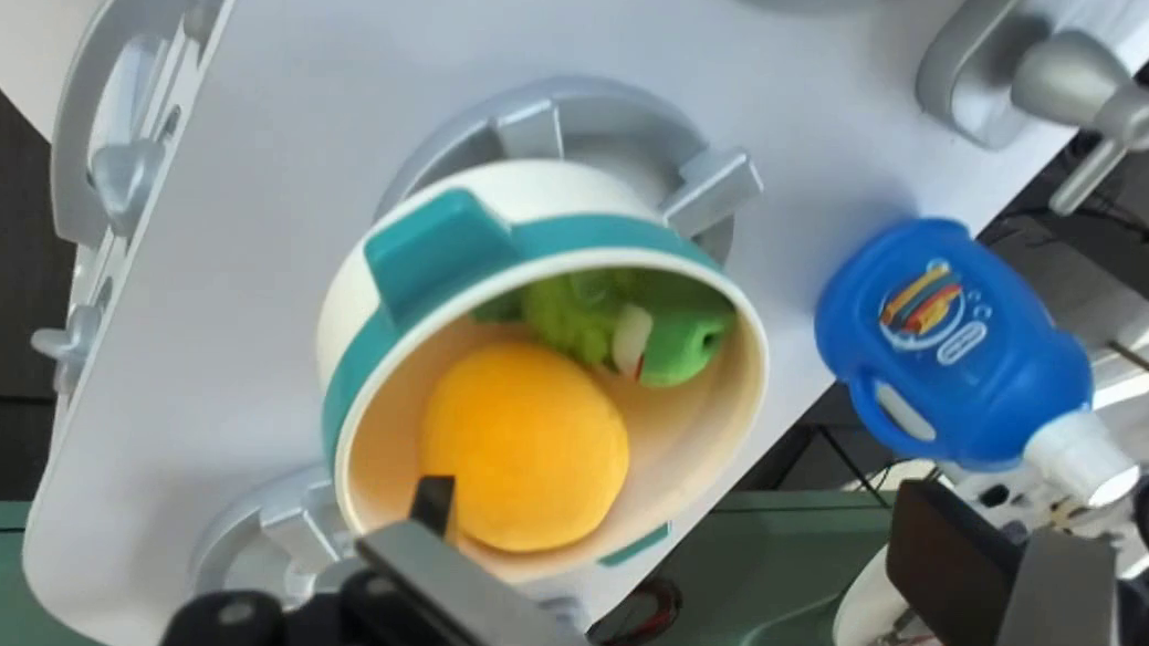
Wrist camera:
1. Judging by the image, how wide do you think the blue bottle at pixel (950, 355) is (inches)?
2.7 in
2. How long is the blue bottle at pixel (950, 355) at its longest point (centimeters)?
10.9 cm
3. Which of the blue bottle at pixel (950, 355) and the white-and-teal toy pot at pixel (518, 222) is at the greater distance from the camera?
the blue bottle
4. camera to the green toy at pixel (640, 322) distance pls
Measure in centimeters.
22.1 cm
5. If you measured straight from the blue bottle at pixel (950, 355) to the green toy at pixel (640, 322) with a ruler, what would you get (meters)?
0.133 m
